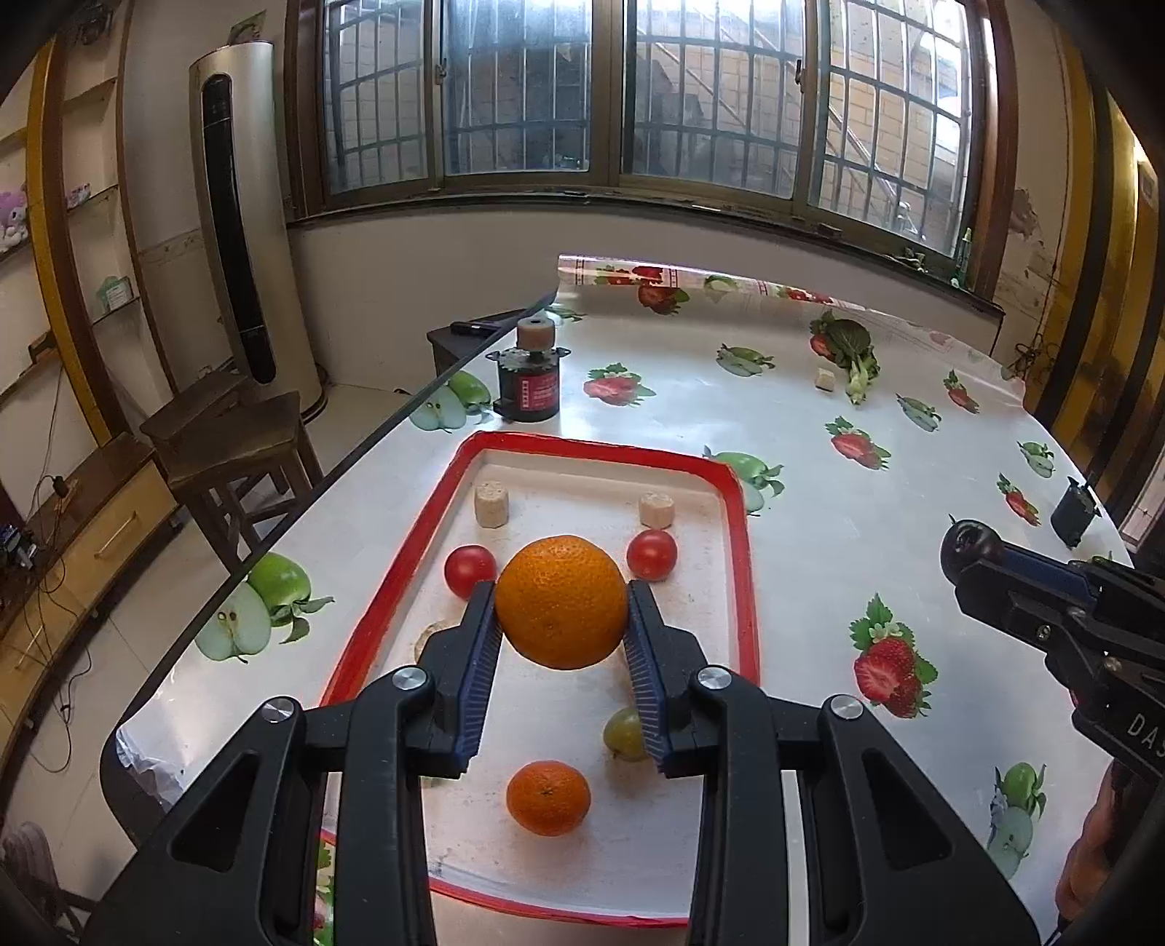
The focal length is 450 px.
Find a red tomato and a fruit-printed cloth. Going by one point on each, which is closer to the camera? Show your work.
Red tomato: pixel (653, 553), depth: about 26.1 cm
Fruit-printed cloth: pixel (855, 477), depth: about 35.4 cm
Comparison: 26.1 < 35.4
Closer: red tomato
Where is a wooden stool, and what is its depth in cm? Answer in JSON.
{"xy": [253, 442], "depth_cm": 87.5}
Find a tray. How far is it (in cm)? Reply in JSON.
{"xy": [499, 861], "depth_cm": 14.6}
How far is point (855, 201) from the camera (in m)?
1.03
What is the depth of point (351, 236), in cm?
149.0
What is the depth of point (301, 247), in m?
1.57
